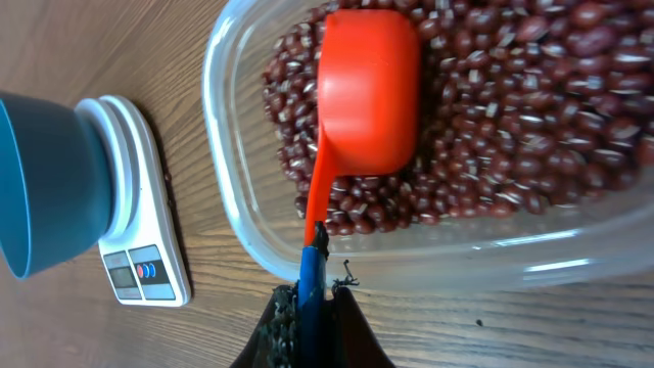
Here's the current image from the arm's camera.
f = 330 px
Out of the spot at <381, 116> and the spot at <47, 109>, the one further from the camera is the spot at <47, 109>.
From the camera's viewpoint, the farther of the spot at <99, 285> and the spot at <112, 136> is the spot at <99, 285>.
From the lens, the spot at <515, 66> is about 0.10 meters away.
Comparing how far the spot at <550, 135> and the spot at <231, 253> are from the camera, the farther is the spot at <231, 253>.
